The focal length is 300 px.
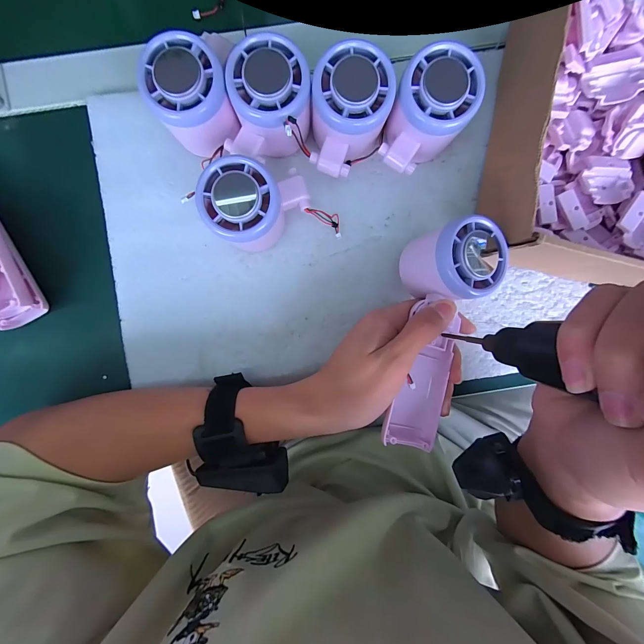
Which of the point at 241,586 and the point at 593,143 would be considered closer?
the point at 241,586

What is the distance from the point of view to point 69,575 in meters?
0.17

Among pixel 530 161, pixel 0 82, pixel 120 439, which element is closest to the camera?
pixel 530 161

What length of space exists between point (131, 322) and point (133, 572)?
187mm

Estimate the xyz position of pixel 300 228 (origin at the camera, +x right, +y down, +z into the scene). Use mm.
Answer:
(-18, -79, 252)

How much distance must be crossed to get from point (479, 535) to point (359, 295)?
0.861 feet

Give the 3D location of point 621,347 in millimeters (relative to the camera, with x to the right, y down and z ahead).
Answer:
(99, 8, 99)

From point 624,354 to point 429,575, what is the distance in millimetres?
229

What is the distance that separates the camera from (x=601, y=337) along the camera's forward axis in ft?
0.34

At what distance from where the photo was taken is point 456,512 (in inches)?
12.66

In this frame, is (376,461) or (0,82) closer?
(0,82)

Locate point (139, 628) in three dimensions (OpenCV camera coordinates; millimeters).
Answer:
(-105, 177, 172)

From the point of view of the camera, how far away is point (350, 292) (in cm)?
25.5

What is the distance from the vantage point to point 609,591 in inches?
8.39

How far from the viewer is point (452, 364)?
0.726 feet

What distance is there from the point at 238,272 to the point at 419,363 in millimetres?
165

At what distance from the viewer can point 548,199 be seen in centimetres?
23.1

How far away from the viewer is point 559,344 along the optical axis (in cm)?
11.8

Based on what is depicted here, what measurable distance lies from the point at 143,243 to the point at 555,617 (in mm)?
404

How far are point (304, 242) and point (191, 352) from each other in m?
0.14

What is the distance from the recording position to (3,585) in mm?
153

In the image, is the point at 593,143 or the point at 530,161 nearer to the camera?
the point at 530,161

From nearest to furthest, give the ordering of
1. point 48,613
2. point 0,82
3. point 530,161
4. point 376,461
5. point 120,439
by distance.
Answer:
point 48,613 < point 530,161 < point 120,439 < point 0,82 < point 376,461
